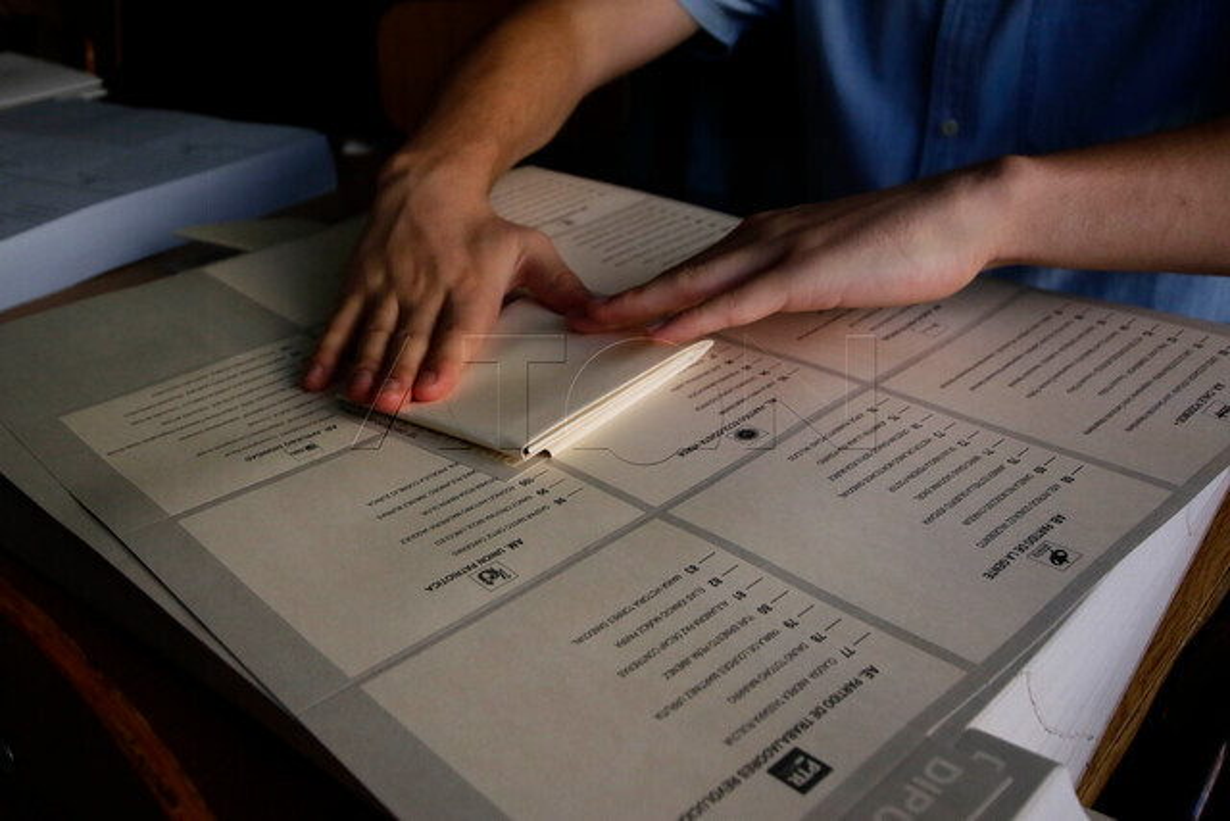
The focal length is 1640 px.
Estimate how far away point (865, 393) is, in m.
0.720
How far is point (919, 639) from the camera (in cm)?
58.0
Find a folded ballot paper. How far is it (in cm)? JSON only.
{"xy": [548, 385], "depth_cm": 71.5}
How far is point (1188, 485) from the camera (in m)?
0.655
